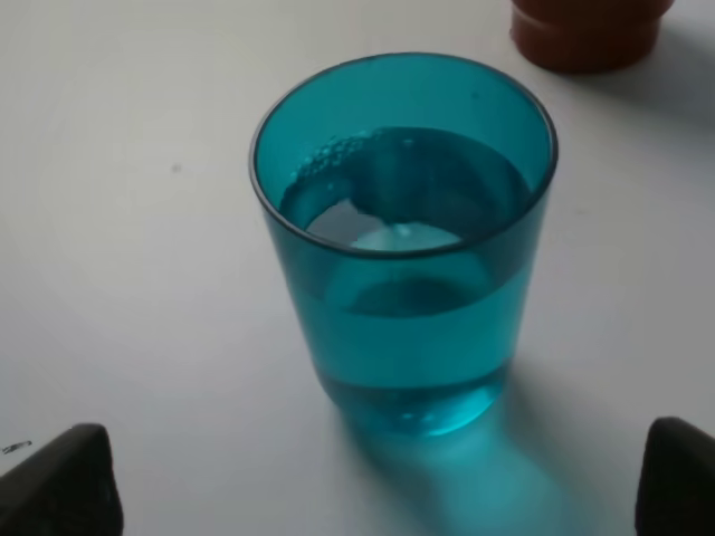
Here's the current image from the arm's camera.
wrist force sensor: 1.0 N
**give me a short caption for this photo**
a see-through teal cup sits on a pale surface between two dark gripper fingers.

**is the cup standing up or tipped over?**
standing upright

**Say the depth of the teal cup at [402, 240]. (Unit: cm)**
20.8 centimetres

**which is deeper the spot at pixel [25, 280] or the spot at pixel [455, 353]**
the spot at pixel [25, 280]

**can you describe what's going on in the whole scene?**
a translucent teal cup with clear liquid in it stands on a whitish surface, casting a teal-tinted shadow. the base of a reddish-brown object shows at the top right, and dark gripper fingers poke in at the bottom left and right corners.

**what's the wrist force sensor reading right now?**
the wrist force sensor reads 1.0 N.

